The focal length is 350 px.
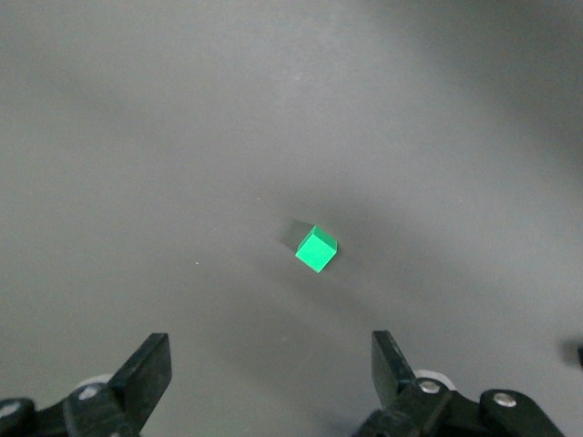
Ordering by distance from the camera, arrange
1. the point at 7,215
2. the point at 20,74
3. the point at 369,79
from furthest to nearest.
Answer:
the point at 7,215 > the point at 20,74 > the point at 369,79

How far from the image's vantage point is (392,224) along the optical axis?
42.0cm

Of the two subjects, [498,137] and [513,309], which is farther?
[513,309]

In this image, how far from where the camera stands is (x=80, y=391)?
10.6 centimetres

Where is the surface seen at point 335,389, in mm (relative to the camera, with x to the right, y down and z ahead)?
(58, 235, 494)

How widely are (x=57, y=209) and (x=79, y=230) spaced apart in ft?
0.13

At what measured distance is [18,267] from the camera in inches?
19.38

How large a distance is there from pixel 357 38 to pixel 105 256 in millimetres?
415

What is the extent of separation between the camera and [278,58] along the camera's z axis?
0.38 metres

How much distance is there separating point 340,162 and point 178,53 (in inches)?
8.63

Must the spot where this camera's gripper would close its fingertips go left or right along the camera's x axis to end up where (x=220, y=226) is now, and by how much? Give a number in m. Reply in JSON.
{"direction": "left", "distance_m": 0.083}

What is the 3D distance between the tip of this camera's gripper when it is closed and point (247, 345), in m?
0.35

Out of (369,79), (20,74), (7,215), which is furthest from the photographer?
(7,215)

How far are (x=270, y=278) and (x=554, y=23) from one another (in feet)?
1.34

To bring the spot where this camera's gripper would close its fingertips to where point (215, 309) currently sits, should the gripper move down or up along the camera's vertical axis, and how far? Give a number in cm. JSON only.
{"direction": "down", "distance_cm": 5.6}

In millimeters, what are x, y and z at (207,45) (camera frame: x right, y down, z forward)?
(-96, -196, 388)

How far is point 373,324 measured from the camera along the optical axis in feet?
1.51

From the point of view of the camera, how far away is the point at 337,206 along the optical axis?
1.387 ft

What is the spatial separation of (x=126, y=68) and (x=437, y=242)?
41.8 centimetres

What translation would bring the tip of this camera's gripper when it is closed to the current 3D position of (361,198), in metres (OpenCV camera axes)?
(0.089, -0.091, 0.252)

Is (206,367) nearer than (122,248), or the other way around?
(122,248)

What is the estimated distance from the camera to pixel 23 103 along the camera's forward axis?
43.0 cm

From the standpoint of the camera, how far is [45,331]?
1.709 ft

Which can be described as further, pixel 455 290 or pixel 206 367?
pixel 206 367

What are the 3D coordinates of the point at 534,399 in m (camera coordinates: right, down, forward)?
(0.318, 0.234, 0.464)

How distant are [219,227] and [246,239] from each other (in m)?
0.04

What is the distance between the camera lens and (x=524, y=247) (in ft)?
1.34
